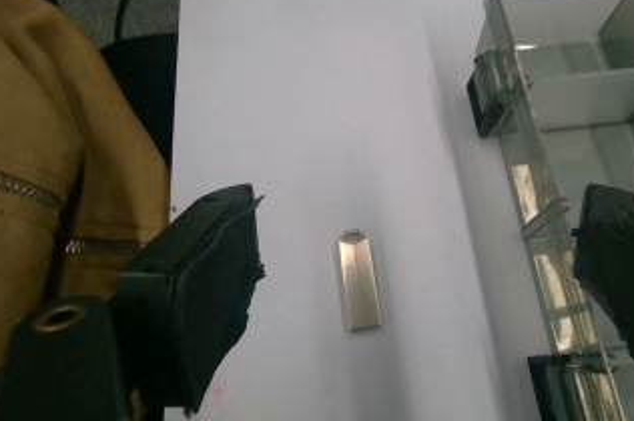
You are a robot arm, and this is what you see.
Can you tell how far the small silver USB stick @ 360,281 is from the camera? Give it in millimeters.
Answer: 167 millimeters
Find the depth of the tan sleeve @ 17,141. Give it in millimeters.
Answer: 177 millimeters
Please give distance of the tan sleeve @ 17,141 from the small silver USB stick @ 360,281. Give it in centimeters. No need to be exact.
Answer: 15 centimeters
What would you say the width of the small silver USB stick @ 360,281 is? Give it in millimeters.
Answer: 14 millimeters
